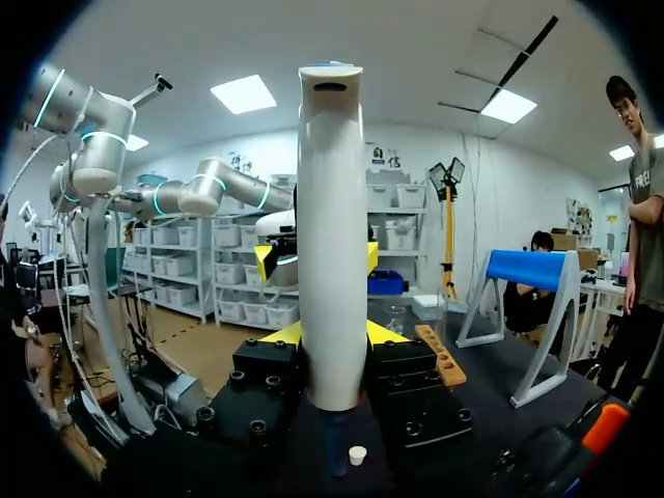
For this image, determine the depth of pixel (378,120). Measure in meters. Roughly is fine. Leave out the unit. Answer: 2.5
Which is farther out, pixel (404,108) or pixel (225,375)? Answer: pixel (404,108)
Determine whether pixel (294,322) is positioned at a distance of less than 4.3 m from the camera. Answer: yes
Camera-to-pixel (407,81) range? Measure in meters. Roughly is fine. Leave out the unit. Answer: 1.7
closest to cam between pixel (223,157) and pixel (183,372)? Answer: pixel (183,372)
